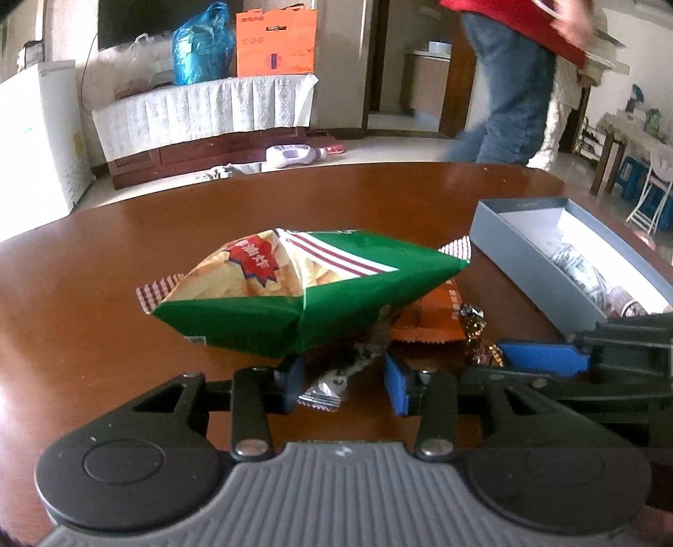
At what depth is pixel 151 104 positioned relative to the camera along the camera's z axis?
3.884 feet

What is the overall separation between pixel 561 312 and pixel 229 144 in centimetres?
172.3

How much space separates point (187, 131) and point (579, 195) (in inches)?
66.33

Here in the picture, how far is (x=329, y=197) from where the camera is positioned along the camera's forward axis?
325 millimetres

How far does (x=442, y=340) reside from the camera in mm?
173

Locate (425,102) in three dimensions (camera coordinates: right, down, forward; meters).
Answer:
(0.886, -1.896, 2.903)

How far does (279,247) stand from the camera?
0.130m

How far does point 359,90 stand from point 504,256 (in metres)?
2.130

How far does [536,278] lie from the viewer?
0.680 ft

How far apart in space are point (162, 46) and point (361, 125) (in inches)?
59.27

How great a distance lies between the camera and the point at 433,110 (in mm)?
2831

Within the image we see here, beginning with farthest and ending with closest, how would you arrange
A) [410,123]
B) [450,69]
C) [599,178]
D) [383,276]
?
[410,123], [450,69], [599,178], [383,276]

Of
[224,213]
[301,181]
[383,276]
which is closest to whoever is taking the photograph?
[383,276]

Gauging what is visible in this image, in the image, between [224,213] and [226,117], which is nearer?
[224,213]

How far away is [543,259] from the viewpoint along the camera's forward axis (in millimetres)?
197

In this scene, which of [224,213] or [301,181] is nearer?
[224,213]

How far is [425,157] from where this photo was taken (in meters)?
1.982

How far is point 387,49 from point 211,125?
101.97 inches

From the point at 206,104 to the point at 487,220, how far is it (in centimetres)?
159.5

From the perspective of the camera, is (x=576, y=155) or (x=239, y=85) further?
(x=576, y=155)

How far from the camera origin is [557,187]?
1.510 ft

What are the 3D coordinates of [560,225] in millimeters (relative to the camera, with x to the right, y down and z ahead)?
(272, -66, 321)

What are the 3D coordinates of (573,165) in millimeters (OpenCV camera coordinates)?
(2578, -1260, 2641)
